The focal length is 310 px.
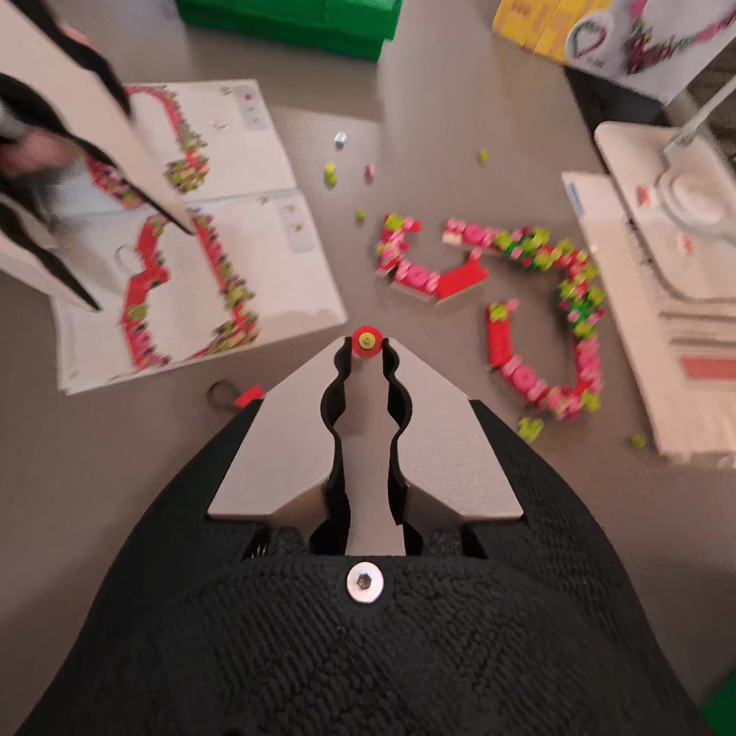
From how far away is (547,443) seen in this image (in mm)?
221

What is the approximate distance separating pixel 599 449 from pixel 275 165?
334 millimetres

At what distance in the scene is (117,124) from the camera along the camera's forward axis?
129 mm

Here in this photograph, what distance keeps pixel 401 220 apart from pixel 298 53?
0.22 m

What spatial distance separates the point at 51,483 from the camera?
0.535 ft

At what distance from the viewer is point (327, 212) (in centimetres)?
25.0

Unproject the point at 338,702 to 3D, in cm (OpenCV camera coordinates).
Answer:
(-0.4, 4.2, 3.9)

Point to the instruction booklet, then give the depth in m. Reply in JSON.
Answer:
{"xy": [223, 239], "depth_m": 0.221}

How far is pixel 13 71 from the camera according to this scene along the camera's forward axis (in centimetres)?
11.6

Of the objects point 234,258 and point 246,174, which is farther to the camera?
point 246,174

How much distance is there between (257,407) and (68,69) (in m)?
0.16

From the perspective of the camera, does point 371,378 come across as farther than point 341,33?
No

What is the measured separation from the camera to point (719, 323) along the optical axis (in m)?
0.29

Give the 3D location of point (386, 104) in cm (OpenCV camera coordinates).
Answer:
(1.9, -25.7, 30.2)

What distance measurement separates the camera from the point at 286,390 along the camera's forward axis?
0.10m

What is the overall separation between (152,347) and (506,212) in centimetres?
30.7

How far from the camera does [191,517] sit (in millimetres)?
64

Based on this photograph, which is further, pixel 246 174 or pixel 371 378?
pixel 246 174
